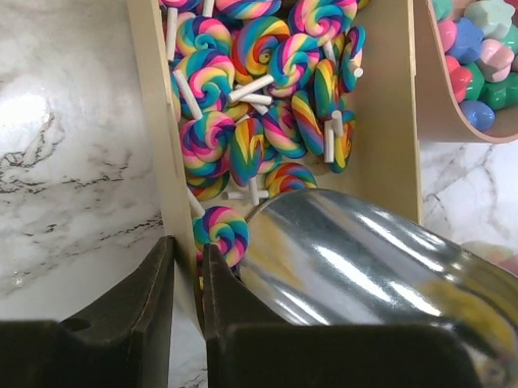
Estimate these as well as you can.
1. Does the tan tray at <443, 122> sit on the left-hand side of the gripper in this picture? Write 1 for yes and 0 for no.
0
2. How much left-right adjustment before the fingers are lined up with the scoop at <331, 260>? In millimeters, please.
It's 51 mm to the right.
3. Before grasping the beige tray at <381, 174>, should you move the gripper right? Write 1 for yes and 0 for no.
1
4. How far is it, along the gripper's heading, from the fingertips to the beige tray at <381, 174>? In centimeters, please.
Approx. 4.0 cm.
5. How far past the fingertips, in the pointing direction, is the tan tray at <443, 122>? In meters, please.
Roughly 0.064 m ahead of the tips.
